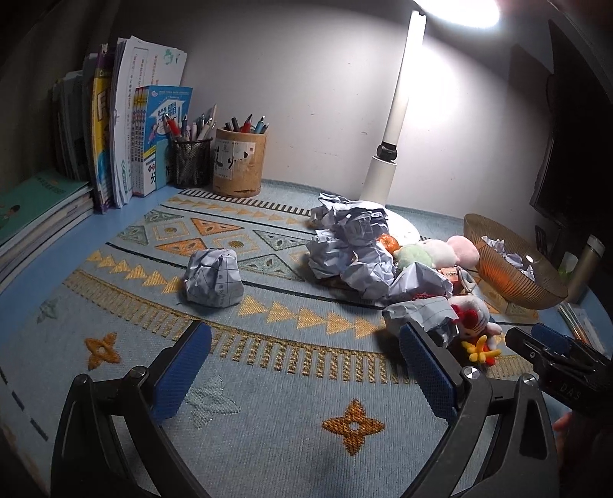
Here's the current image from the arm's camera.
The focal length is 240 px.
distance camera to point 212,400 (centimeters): 12.8
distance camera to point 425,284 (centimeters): 21.4
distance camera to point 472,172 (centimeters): 40.4
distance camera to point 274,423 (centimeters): 12.4
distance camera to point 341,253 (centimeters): 23.8
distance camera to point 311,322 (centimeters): 20.6
